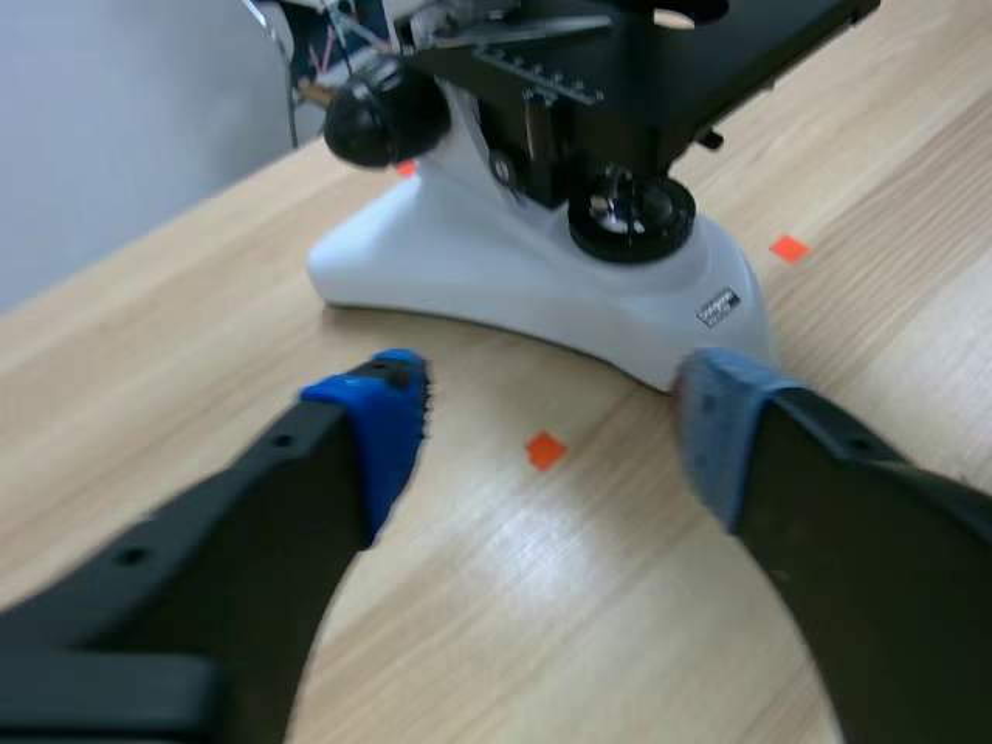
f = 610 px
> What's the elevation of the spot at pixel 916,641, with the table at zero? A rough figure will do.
Its height is 20 cm.
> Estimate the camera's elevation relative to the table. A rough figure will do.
The camera is at 29 cm.
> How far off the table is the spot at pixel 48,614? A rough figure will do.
It's 24 cm up.
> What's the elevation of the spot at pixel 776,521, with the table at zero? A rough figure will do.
Its height is 18 cm.
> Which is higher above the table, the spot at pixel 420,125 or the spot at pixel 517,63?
It's the spot at pixel 517,63.
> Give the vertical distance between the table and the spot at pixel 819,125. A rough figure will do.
Its height is 0 cm.
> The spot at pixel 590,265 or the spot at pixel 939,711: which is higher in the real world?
It's the spot at pixel 939,711.
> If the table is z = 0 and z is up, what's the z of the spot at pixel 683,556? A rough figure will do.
Its height is 0 cm.
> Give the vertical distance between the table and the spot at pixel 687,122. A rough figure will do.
It's 18 cm up.
